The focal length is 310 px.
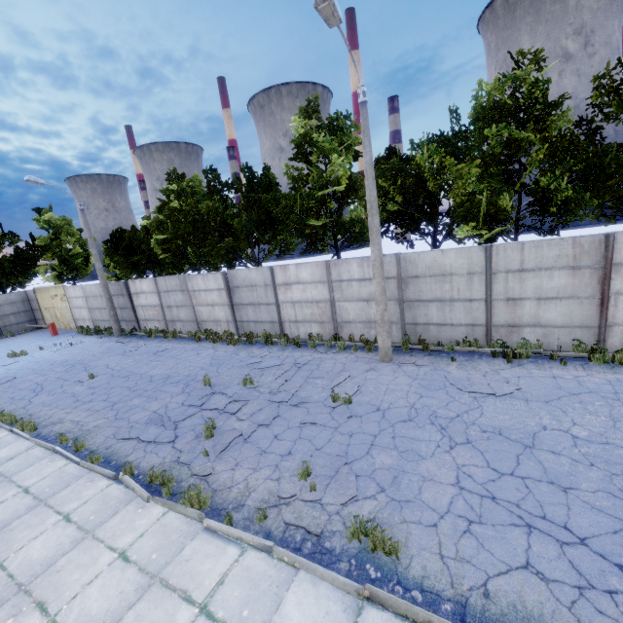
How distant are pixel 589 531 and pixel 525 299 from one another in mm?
7401

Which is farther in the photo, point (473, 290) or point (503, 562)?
point (473, 290)

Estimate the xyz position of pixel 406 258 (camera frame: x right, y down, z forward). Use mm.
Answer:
(3575, -1999, 11734)

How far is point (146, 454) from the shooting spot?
7988 millimetres

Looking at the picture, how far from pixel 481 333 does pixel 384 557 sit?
883 centimetres

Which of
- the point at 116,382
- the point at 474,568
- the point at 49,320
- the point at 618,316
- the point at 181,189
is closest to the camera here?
the point at 474,568

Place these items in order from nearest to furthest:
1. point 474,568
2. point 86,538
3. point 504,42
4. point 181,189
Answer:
point 474,568
point 86,538
point 181,189
point 504,42

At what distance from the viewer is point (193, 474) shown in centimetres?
693

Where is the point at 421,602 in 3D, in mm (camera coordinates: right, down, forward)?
(1434, 3771, 4043)

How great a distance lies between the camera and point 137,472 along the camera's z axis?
733 centimetres

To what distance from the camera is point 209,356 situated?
14.8 metres

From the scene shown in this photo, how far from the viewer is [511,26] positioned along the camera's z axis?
192 feet

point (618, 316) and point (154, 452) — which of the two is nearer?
point (154, 452)

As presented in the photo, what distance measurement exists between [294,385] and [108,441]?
5561 millimetres

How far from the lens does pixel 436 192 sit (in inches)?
548

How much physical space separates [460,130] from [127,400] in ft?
59.2

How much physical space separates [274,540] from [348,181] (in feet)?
48.4

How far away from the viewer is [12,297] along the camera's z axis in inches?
1121

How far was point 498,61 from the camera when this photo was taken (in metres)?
62.5

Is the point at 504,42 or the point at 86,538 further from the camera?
the point at 504,42

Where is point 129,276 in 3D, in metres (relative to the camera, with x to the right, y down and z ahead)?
(-14.74, -2.81, 25.30)

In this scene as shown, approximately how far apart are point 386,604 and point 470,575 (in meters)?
1.24

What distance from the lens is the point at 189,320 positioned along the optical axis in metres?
19.0
